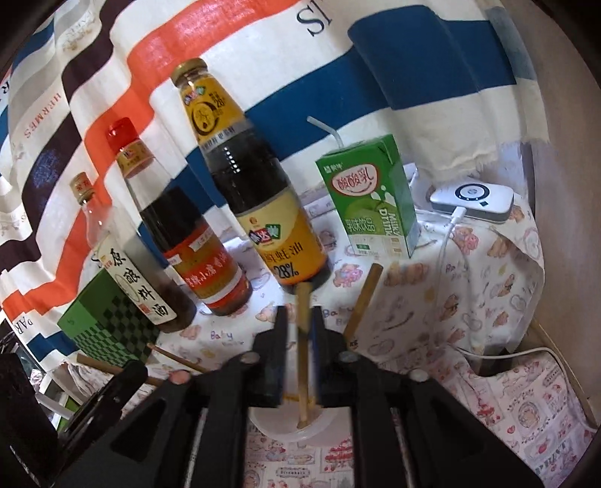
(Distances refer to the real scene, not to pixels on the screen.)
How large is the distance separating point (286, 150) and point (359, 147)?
0.260 feet

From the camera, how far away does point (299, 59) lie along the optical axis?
15.6cm

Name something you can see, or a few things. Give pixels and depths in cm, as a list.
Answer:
- translucent cup (323, 424): 15.2 cm

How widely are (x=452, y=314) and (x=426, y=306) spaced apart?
5.4cm

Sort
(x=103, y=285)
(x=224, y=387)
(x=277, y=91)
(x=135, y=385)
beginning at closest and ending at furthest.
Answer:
(x=224, y=387)
(x=135, y=385)
(x=277, y=91)
(x=103, y=285)

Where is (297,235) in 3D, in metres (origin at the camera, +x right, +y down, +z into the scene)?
(-0.002, -0.015, 0.197)

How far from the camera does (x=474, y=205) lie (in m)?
0.175

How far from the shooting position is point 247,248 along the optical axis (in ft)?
1.037

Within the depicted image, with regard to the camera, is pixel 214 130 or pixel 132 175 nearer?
pixel 214 130

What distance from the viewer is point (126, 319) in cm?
24.6

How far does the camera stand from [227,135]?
0.500 feet

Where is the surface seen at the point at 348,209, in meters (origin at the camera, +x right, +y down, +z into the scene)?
(0.046, -0.041, 0.207)

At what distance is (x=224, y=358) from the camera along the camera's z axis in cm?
25.4

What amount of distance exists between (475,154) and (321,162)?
0.127 metres

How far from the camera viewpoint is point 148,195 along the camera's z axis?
195 mm

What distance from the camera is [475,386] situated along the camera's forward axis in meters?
0.164

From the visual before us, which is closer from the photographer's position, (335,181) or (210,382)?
(210,382)

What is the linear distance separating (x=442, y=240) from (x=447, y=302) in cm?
8.1
